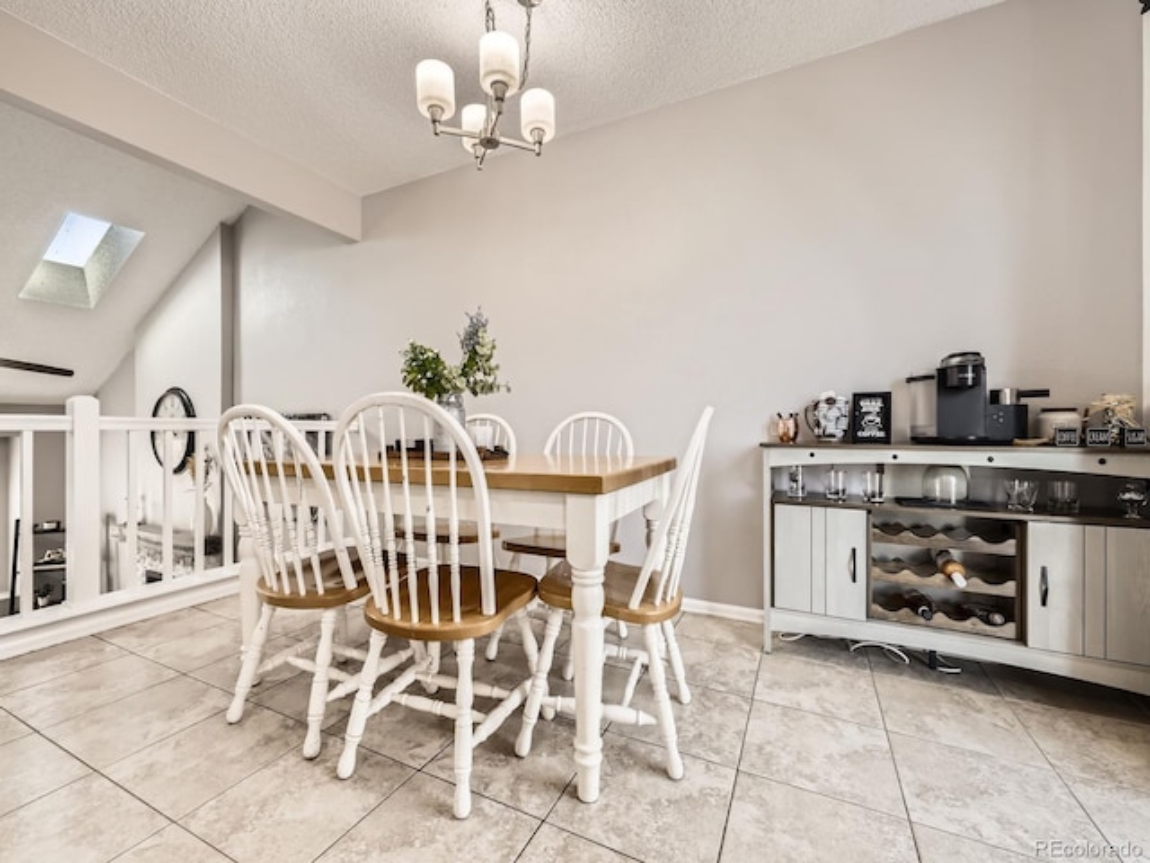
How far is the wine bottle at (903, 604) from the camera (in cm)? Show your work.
Opposite edges: (873, 599), (934, 608)
Physical size: about 24.6 cm
Size in pixels = sqrt((934 - 873)^2 + (608 - 599)^2) = 62 px
Focal length: about 490 px
Distance = focal length * physical size / size in pixels = 490 * 24.6 / 62 = 194.4 cm
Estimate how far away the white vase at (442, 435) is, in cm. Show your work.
Opposite edges: (453, 393), (445, 453)
Physical size: about 21.0 cm
Size in pixels = sqrt((453 - 445)^2 + (453 - 393)^2) = 61 px
Distance = focal length * physical size / size in pixels = 490 * 21.0 / 61 = 168.7 cm
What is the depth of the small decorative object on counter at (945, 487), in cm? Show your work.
Opposite edges: (921, 486), (968, 486)
Physical size: about 18.6 cm
Size in pixels = 968 - 921 = 47 px
Distance = focal length * physical size / size in pixels = 490 * 18.6 / 47 = 193.9 cm
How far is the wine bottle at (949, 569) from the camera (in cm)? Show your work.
Opposite edges: (937, 552), (967, 585)
Physical size: about 16.5 cm
Size in pixels = sqrt((967 - 937)^2 + (585 - 552)^2) = 45 px
Distance = focal length * physical size / size in pixels = 490 * 16.5 / 45 = 179.7 cm
